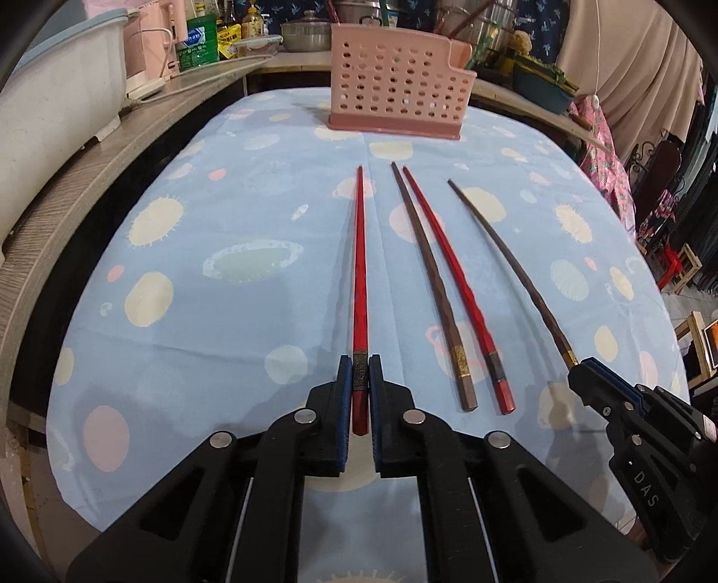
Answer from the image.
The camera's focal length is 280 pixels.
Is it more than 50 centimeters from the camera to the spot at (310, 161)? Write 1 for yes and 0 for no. 0
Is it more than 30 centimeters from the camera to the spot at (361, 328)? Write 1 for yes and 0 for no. 0
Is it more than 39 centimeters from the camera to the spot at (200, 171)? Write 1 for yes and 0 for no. 0
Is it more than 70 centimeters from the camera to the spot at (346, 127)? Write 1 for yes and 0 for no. 0
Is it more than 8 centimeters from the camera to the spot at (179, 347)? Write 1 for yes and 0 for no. 1
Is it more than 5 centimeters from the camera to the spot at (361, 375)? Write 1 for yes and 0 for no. 1
